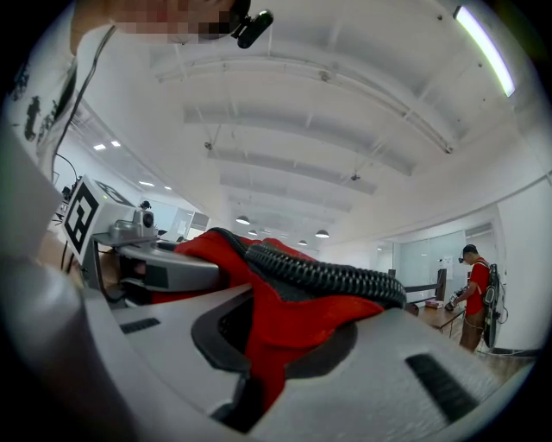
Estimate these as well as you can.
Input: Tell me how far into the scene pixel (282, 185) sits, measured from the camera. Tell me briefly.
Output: Pixel (282, 185) has a depth from the camera of 470.8 cm.
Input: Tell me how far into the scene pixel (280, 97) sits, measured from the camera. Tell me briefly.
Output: Pixel (280, 97) has a depth from the camera of 179.6 cm.
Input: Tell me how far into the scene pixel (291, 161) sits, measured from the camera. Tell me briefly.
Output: Pixel (291, 161) has a depth from the camera of 354.9 cm.
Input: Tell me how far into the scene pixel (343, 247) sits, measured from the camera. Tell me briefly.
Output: Pixel (343, 247) has a depth from the camera of 538.9 cm.
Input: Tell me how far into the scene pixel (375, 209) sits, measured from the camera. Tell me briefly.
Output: Pixel (375, 209) has a depth from the camera of 359.3 cm.
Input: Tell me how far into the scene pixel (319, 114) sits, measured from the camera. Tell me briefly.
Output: Pixel (319, 114) has a depth from the camera of 197.4 cm.
